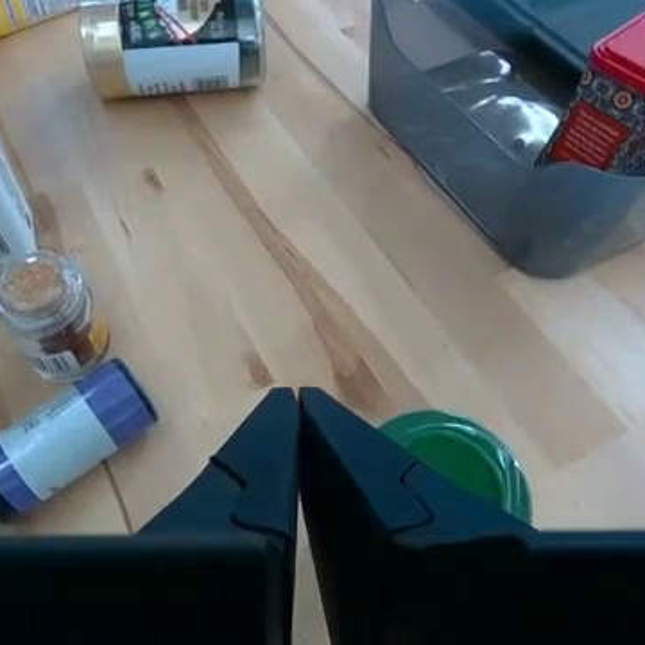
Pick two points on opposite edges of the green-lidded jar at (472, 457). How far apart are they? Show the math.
Actual size ~ 3.6 cm
Opposite edges: (407, 414), (529, 495)
Size in pixels = sqrt((529 - 407)**2 + (495 - 414)**2) = 146 px
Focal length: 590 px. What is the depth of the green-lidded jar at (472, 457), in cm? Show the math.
Depth = focal length * actual size / size in pixels = 590 * 3.6 / 146 = 14.5 cm
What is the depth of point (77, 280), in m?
0.252
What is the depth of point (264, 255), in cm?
32.2
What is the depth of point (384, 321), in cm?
29.7
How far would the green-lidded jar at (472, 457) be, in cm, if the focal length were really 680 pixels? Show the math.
Depth = focal length * actual size / size in pixels = 680 * 3.6 / 146 = 16.8 cm
